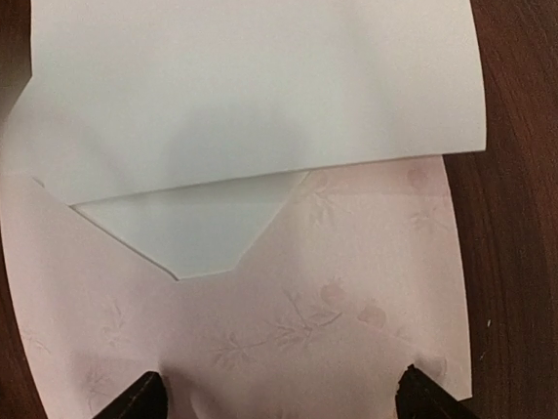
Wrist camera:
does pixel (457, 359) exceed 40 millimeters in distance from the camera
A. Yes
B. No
A

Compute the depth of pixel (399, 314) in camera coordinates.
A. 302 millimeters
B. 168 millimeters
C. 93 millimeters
C

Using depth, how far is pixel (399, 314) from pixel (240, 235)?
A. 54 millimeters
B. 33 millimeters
A

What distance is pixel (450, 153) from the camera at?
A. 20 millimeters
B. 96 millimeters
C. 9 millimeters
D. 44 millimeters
B

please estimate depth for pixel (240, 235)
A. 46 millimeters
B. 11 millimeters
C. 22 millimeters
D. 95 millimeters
D

